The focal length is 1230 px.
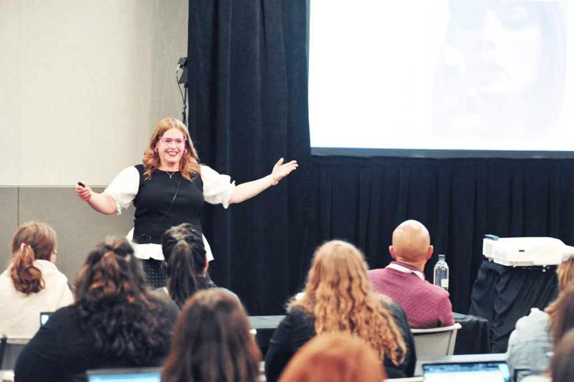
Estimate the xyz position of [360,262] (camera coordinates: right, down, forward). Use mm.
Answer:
(218, 215, 3662)

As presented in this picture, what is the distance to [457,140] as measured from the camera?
368 inches

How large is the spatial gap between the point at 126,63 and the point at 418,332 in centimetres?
413

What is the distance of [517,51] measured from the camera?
9.48 m

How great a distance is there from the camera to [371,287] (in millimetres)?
3852

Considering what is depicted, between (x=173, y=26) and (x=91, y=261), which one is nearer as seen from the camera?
(x=91, y=261)

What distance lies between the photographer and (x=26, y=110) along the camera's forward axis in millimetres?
8172

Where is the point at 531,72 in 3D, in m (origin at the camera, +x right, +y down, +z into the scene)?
(1.90, -0.92, 9.55)

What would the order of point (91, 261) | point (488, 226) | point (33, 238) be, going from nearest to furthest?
point (91, 261) → point (33, 238) → point (488, 226)

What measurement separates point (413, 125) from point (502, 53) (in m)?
0.93

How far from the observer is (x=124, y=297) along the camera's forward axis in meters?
3.22

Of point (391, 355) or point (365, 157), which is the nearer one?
point (391, 355)

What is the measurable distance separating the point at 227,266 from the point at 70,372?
5.13 m

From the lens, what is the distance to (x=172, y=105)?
863cm

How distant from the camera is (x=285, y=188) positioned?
28.3 ft

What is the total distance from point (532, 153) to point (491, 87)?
63 cm

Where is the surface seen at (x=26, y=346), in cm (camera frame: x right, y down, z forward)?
(-68, 40, 319)

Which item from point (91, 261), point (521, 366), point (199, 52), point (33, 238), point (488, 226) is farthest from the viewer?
point (488, 226)

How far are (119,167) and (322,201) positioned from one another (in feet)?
5.34

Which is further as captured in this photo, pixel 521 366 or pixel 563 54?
pixel 563 54

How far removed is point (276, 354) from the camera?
141 inches

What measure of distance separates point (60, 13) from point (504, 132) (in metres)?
3.52

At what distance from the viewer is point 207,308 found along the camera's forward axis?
2539mm
